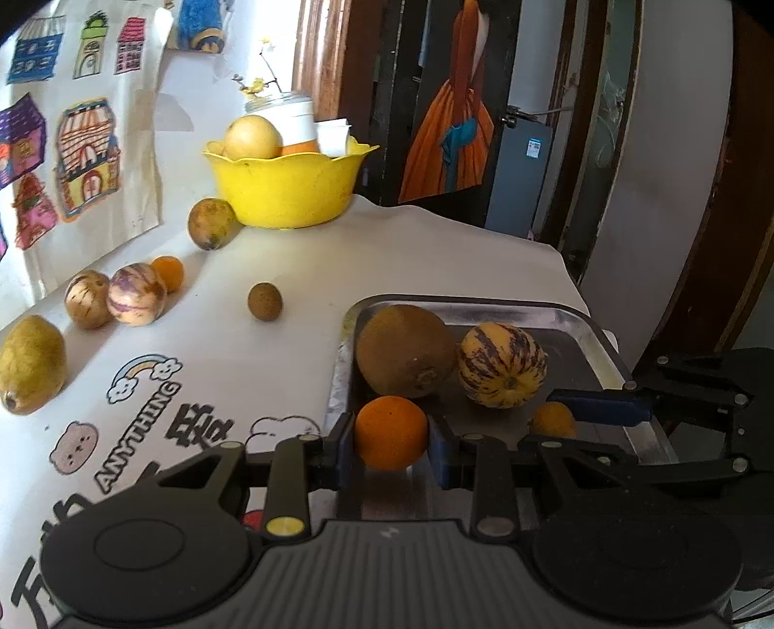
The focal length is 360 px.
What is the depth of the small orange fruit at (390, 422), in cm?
15.1
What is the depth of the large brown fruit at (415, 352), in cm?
20.2
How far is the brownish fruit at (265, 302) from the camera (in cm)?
25.8
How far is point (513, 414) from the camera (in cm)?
20.3
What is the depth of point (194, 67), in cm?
28.9
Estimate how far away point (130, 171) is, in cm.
26.1
